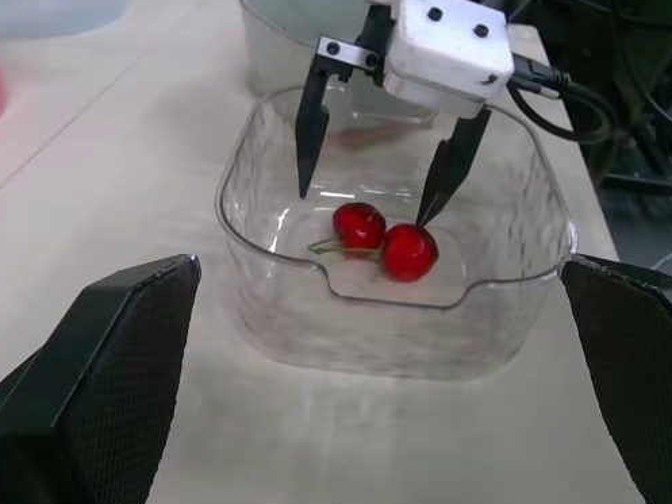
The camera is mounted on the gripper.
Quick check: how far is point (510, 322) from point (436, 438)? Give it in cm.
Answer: Around 6.2 centimetres
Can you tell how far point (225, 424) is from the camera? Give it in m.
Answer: Around 0.229 metres
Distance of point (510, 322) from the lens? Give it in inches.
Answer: Around 9.6 inches
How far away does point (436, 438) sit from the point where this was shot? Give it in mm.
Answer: Around 232 millimetres
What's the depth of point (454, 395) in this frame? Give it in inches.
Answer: Around 9.8 inches
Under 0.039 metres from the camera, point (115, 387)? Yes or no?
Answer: No
